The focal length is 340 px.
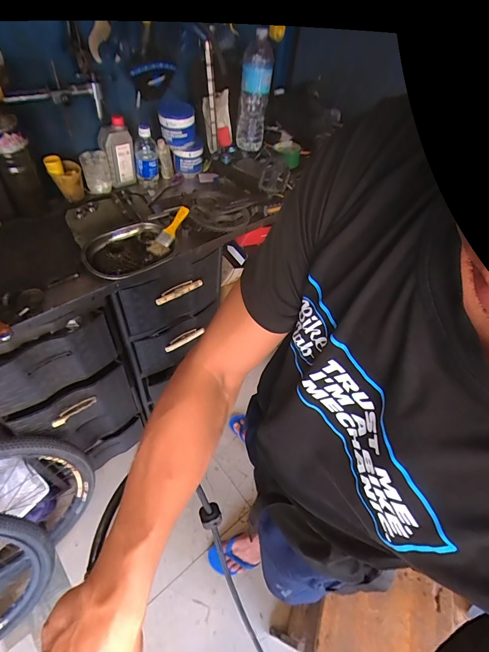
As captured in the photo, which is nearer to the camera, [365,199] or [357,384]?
[365,199]

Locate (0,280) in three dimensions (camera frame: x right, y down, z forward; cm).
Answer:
(-57.0, -10.6, 79.3)

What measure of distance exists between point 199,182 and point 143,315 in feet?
1.703

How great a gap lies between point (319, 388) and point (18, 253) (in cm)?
87.9

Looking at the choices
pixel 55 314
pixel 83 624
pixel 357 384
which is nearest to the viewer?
pixel 357 384

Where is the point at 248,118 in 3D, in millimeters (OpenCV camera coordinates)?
(14, -678, 1111)

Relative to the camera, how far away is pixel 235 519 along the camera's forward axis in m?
1.273

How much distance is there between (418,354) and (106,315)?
0.771m

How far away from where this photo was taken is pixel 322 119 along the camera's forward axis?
3.618 ft

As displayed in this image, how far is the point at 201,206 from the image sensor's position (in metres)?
0.934

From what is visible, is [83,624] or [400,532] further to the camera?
[83,624]

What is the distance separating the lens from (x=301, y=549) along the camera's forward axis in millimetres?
483

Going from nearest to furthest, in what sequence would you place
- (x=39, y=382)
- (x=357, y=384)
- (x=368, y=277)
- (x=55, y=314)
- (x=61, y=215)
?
(x=368, y=277) < (x=357, y=384) < (x=55, y=314) < (x=39, y=382) < (x=61, y=215)

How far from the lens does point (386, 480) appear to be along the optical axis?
240mm

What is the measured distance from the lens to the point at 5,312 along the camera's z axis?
0.686 metres

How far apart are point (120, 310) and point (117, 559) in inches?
25.85

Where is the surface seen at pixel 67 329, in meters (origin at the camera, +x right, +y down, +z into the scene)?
(-0.390, 0.008, 0.747)

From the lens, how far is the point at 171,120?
1.031 meters

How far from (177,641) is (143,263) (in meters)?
1.156

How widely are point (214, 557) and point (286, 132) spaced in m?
1.495

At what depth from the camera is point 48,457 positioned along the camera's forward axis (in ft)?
3.103

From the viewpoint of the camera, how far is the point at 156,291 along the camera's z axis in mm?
907

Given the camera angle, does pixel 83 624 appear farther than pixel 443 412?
Yes
